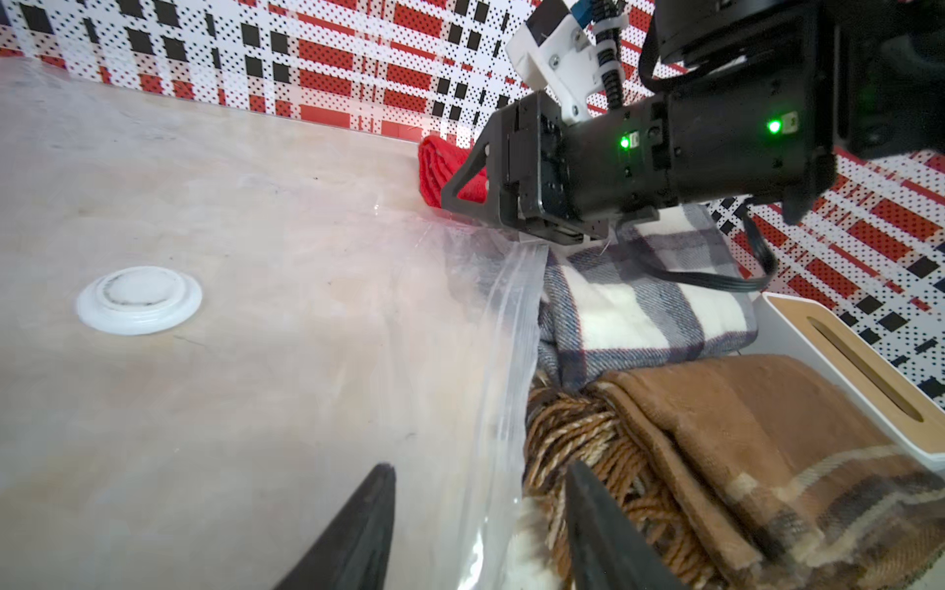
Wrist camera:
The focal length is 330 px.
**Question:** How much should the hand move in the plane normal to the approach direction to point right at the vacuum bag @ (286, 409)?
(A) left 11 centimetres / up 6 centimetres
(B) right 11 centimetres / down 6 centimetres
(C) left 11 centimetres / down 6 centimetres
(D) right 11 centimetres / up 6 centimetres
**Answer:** (C) left 11 centimetres / down 6 centimetres

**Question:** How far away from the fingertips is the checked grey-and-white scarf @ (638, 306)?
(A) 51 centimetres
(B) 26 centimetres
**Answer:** (B) 26 centimetres

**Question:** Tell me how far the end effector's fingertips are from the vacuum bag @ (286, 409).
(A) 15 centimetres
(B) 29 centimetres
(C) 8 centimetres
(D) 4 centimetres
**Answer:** (A) 15 centimetres

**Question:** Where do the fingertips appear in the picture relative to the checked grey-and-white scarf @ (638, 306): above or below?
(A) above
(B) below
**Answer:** (B) below

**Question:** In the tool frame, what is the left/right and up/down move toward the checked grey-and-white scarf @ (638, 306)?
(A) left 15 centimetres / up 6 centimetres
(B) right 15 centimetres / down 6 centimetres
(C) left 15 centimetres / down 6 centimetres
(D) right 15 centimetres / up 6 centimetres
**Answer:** (B) right 15 centimetres / down 6 centimetres

